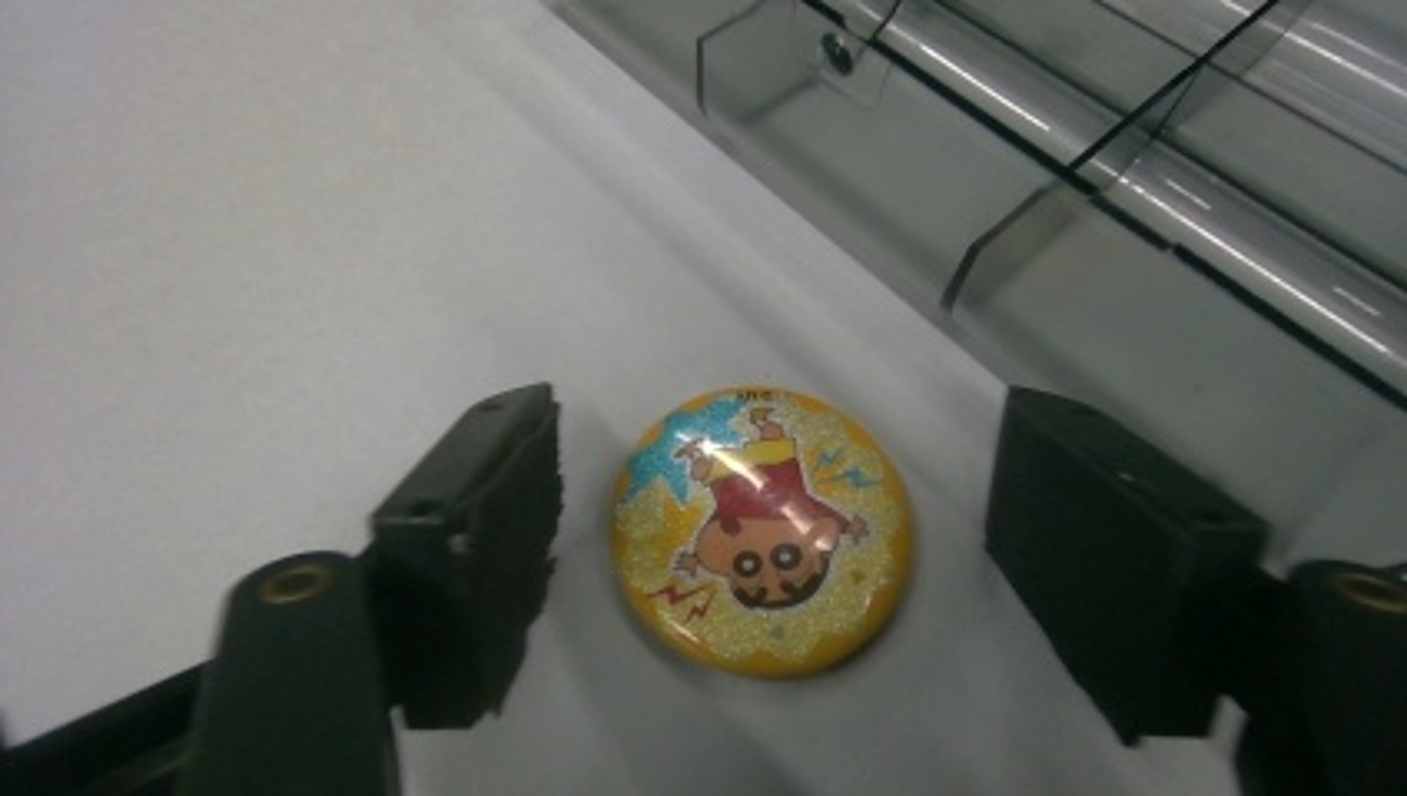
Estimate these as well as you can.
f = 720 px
To pick up the round badge, how wide is it across?
(A) 1.1 inches
(B) 1.7 inches
B
From this vantage point, how far off is the round badge?
(A) 1.9 inches
(B) 4.1 inches
B
